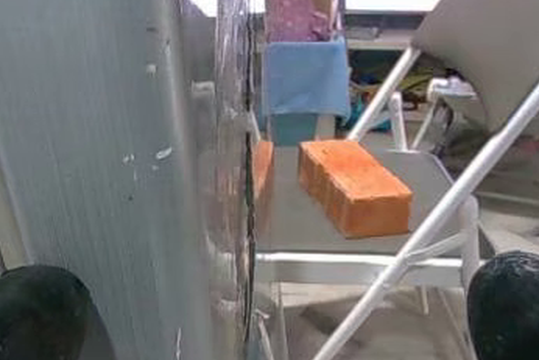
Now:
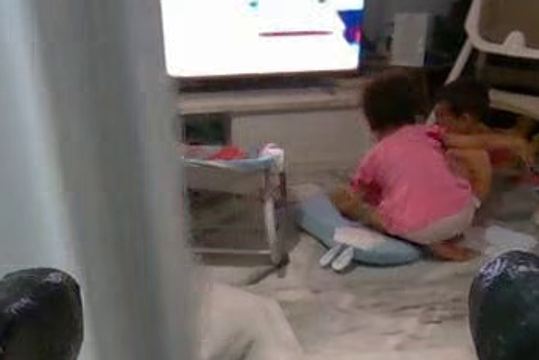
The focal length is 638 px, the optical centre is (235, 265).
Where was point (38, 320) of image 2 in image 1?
on the gripper
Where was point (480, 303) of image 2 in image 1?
on the gripper
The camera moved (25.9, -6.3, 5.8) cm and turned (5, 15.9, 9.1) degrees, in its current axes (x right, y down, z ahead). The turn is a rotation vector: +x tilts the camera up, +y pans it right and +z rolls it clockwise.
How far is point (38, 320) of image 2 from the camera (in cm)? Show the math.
In image 1: it moves with the camera, so can't triangulate
Depth ~ 8.2 cm
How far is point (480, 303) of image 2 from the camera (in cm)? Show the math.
In image 1: it moves with the camera, so can't triangulate
Depth ~ 10.4 cm
